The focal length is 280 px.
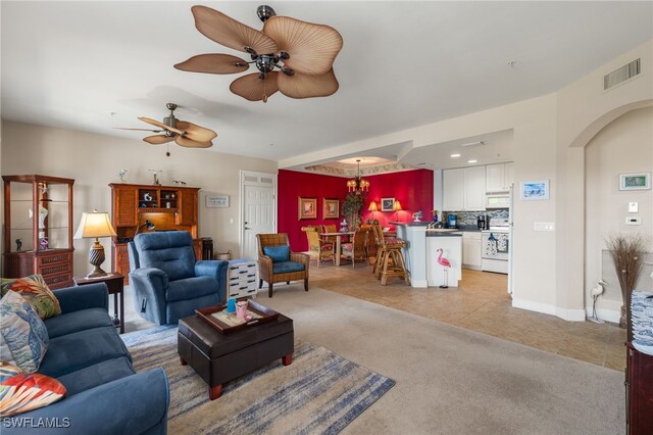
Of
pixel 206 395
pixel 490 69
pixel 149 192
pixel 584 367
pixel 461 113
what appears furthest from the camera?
pixel 149 192

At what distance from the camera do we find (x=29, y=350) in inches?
53.1

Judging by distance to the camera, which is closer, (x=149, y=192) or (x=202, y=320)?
(x=202, y=320)

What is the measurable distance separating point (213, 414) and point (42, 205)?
15.4 feet

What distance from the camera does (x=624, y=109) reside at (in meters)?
2.74

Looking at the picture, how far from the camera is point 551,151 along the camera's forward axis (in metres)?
3.39

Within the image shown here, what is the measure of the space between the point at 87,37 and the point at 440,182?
6.84 meters

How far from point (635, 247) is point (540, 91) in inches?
77.2

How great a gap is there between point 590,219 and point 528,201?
645 mm

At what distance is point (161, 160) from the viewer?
5.67m

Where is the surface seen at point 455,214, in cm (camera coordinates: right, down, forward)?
(325, -6, 710)

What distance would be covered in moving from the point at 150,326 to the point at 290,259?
2.14 m

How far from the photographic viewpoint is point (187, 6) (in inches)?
78.1

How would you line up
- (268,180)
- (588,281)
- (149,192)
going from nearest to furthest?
(588,281)
(149,192)
(268,180)

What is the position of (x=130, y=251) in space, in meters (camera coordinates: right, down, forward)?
(-2.35, 0.41, 3.38)

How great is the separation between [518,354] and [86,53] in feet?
15.5

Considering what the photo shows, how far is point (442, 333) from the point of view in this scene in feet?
9.62

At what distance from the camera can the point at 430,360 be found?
2.39m

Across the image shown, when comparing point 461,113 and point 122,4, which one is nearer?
point 122,4

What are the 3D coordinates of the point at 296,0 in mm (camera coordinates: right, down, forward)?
(-205, -1476, 1923)

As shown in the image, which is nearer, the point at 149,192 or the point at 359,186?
the point at 149,192

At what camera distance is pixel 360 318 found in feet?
11.0

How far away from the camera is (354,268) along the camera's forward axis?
646 cm
